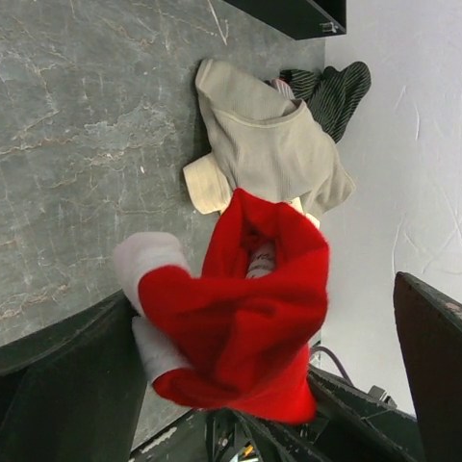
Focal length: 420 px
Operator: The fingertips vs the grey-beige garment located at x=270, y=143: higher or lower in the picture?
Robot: lower
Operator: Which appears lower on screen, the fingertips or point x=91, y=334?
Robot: point x=91, y=334
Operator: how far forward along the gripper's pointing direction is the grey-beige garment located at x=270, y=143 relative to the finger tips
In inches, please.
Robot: 9.9 inches
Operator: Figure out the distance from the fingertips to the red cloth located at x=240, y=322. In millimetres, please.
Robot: 51 millimetres
